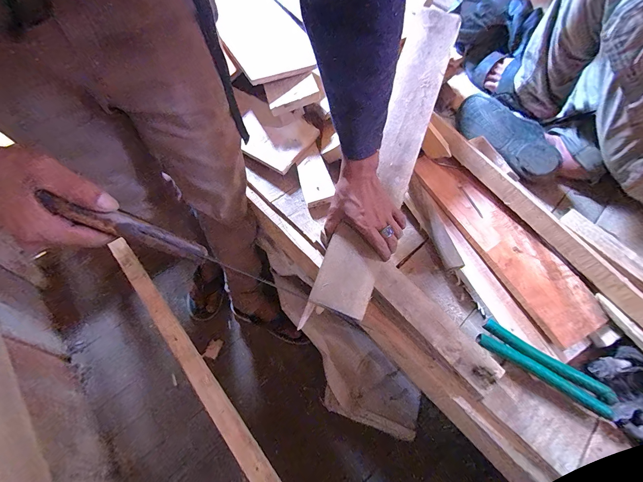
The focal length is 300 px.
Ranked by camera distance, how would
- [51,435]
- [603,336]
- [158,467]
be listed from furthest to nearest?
[158,467]
[51,435]
[603,336]

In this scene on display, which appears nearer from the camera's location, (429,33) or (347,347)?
(429,33)

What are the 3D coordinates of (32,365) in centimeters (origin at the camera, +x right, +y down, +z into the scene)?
(-66.9, 28.9, 70.3)

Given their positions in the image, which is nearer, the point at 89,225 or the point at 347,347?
the point at 89,225

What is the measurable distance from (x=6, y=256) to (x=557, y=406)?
127.9cm

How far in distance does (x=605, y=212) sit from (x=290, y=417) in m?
0.896

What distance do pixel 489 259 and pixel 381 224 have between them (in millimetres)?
218

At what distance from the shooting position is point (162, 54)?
0.391m

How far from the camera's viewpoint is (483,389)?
42.5 cm

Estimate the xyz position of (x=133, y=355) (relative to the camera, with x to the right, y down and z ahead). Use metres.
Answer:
(-0.550, 0.334, 0.889)

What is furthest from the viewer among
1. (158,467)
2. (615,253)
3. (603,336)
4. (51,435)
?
(158,467)

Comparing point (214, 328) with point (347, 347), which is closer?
point (347, 347)

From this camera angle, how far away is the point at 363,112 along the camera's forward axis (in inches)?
15.62

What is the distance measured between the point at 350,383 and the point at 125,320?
0.706 m

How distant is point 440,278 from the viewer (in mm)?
554

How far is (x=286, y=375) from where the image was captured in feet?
2.817

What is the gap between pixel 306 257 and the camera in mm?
594

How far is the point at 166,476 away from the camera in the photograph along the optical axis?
0.744 metres

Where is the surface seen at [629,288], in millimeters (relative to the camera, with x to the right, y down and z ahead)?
(491, 76, 484)

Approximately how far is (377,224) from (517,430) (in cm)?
35.3

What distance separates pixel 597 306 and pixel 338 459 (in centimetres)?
67.9

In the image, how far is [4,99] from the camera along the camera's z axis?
0.346 metres

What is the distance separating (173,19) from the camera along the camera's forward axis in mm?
381
